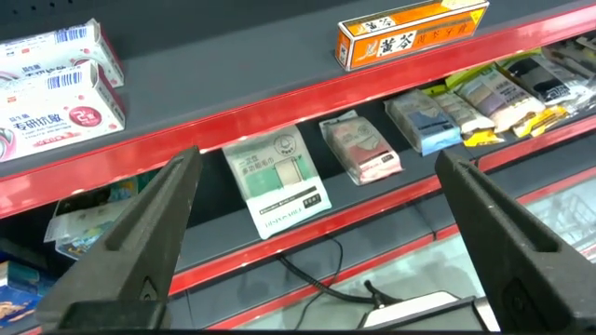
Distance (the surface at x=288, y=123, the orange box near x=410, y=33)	7 inches
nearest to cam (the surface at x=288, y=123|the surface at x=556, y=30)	the surface at x=288, y=123
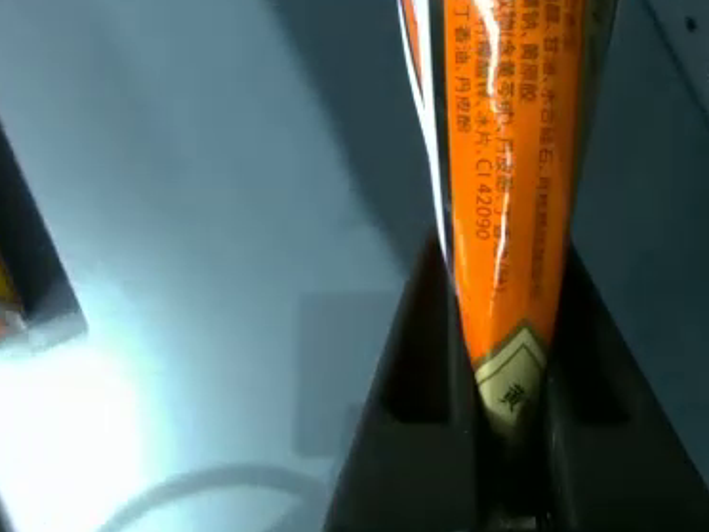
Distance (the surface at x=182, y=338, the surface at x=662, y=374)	7 inches
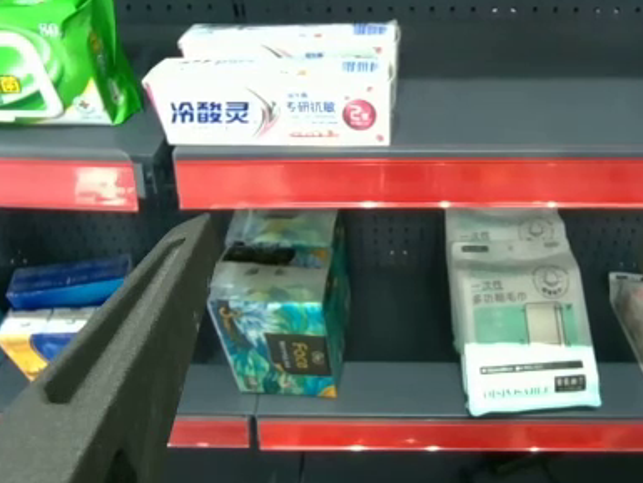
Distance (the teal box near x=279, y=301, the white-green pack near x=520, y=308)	13 inches
